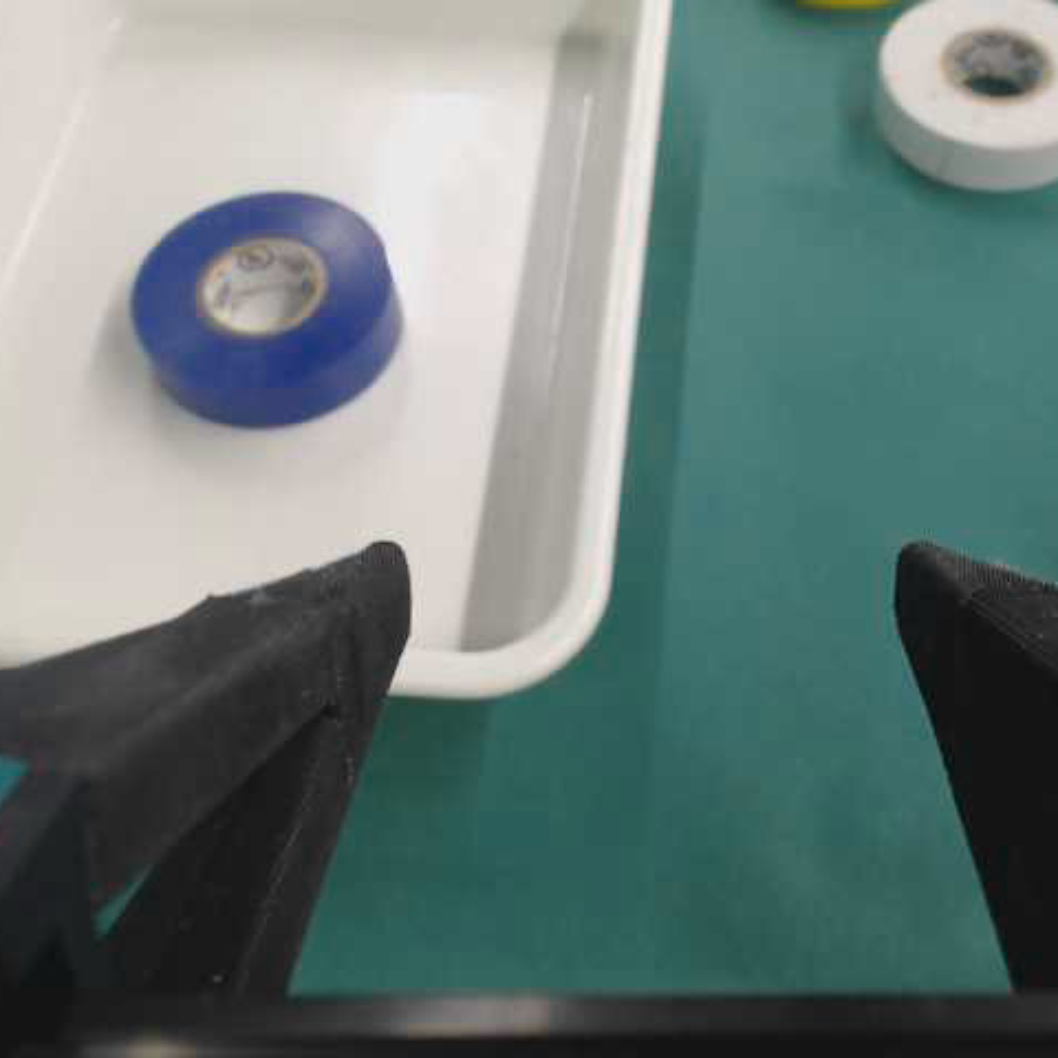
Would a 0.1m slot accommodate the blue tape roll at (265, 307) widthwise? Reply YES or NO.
YES.
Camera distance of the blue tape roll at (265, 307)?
About 42.0cm.
